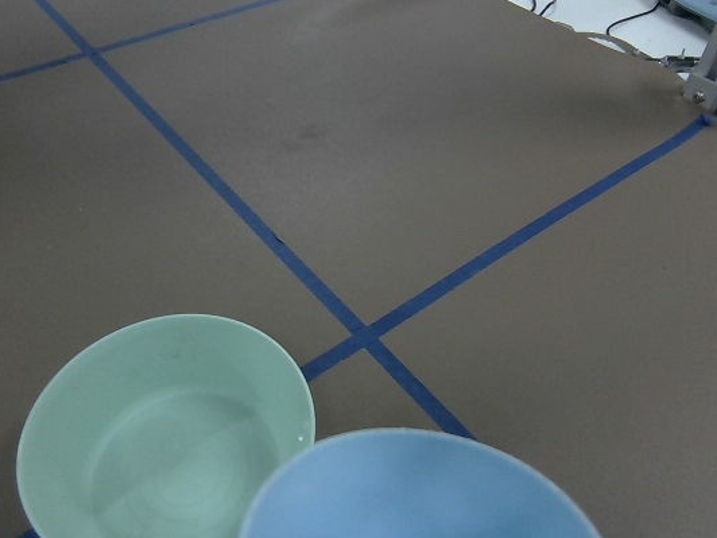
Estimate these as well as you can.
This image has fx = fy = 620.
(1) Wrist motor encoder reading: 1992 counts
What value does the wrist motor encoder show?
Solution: The wrist motor encoder shows 1992 counts.
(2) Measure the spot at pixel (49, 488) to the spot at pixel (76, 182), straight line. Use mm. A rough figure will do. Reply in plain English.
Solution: It comes to 246mm.
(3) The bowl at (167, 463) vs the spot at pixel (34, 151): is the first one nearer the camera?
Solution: Yes.
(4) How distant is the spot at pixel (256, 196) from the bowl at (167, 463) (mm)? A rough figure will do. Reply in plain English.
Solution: About 201mm.
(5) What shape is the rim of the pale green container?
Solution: Round
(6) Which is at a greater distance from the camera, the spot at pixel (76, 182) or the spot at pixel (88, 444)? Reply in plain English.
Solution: Farther: the spot at pixel (76, 182)
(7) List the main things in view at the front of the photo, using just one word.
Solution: Bowls
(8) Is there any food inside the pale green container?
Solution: No, it's empty
